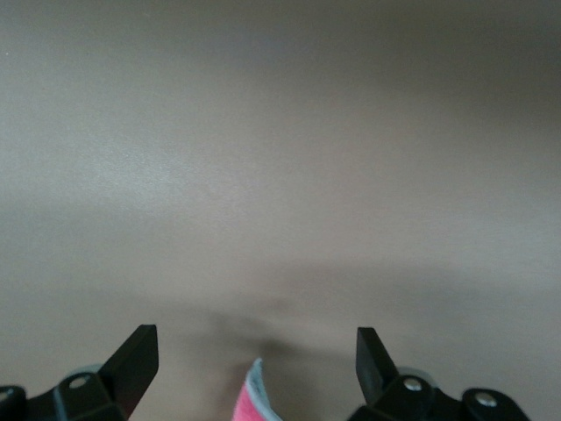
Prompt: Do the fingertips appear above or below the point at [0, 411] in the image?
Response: above

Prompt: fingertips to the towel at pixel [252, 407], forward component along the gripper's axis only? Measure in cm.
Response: 1.9 cm

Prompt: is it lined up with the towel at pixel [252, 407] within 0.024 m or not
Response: no

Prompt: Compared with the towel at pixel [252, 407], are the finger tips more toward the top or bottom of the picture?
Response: top

